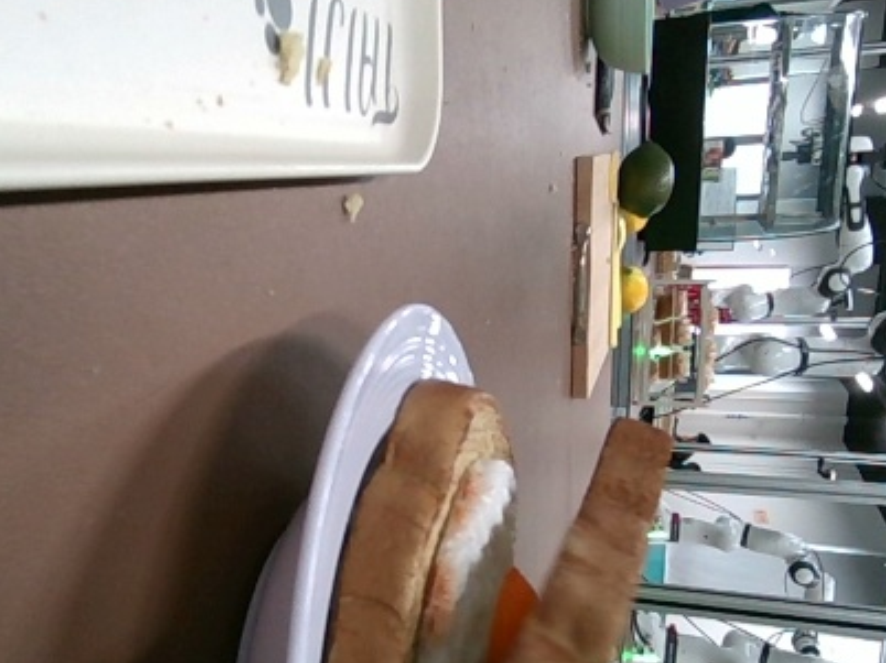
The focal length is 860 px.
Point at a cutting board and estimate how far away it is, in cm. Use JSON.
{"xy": [596, 261], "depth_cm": 86.2}
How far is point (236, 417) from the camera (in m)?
0.199
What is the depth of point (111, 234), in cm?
15.2
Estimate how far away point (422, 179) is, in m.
0.330
